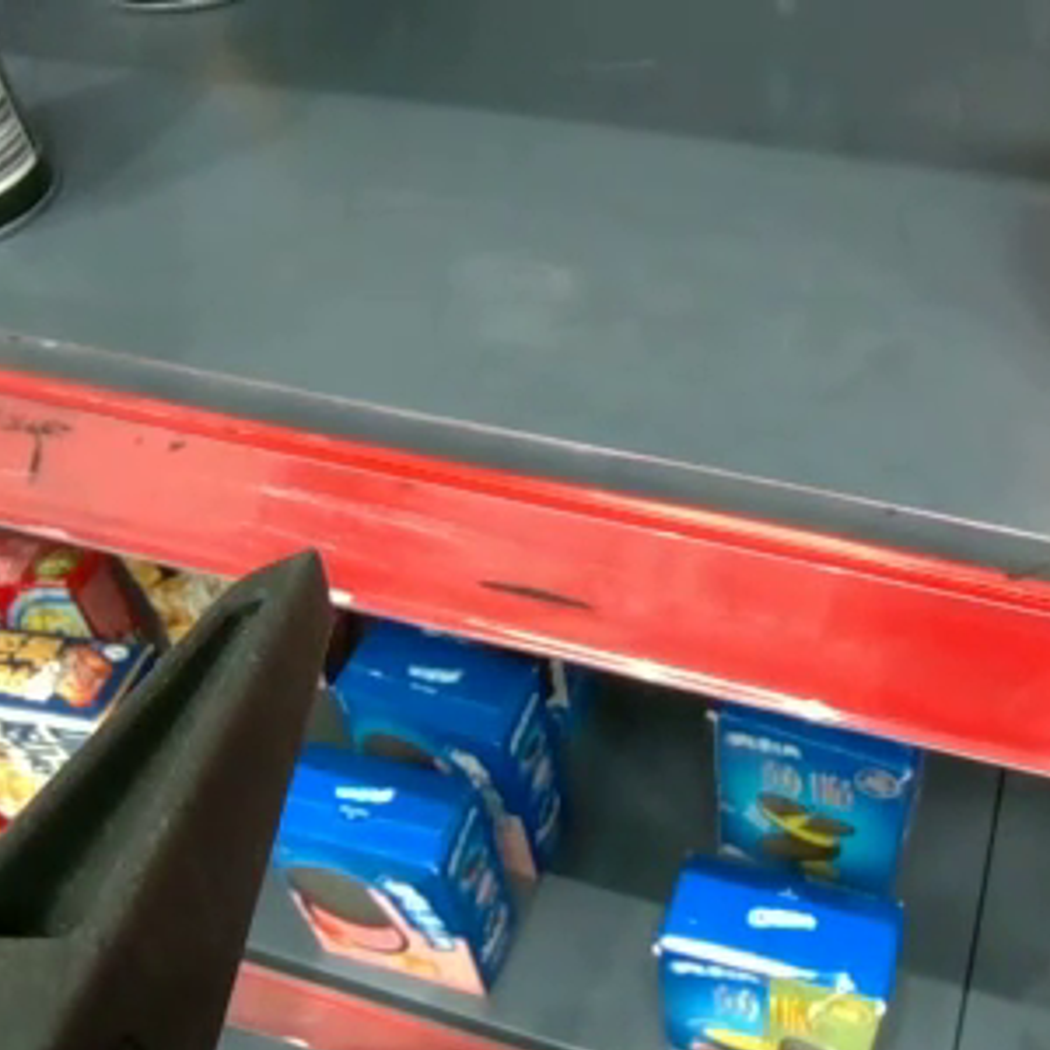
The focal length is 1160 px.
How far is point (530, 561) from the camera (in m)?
0.25
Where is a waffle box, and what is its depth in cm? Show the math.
Pixel: (775, 946)
Edges: (656, 946), (882, 1007)
Size in the image = sqrt((882 - 656)**2 + (1007 - 946)**2) = 234 px
Actual size ~ 9.4 cm
Depth = focal length * actual size / size in the image = 1160 * 9.4 / 234 = 46.6 cm
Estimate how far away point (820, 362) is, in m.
0.27
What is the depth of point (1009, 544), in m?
0.23
